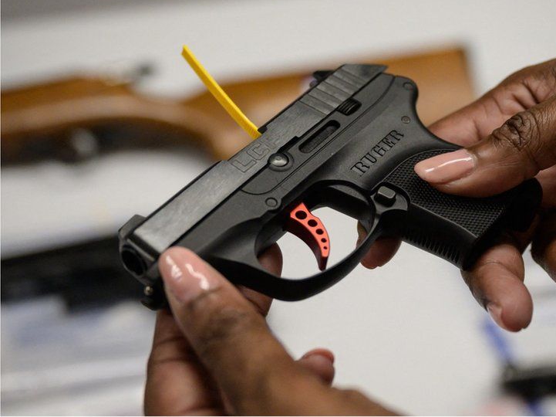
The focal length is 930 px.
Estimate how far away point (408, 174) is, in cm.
34.7
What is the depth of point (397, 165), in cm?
34.9
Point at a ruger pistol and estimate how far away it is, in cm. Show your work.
Pixel: (335, 173)
Edge pixels: (119, 232), (532, 179)
Span in pixels = sqrt((532 - 119)^2 + (232 - 179)^2) = 416 px
True span ≈ 15.3 cm
Distance from the camera = focal length * true span / span in pixels = 930 * 15.3 / 416 = 34.2 cm
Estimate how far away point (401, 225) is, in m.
0.345
